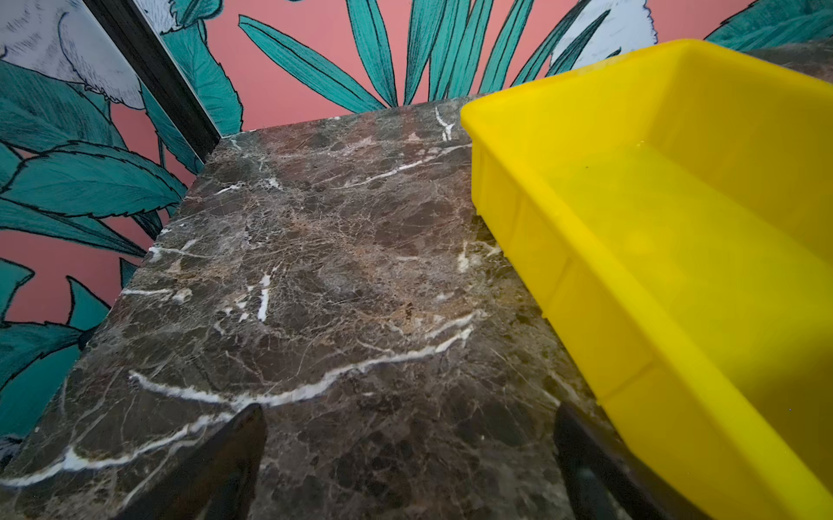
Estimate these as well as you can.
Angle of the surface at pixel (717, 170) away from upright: 5 deg
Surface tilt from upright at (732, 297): 88 deg
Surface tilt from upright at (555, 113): 2 deg
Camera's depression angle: 52 deg
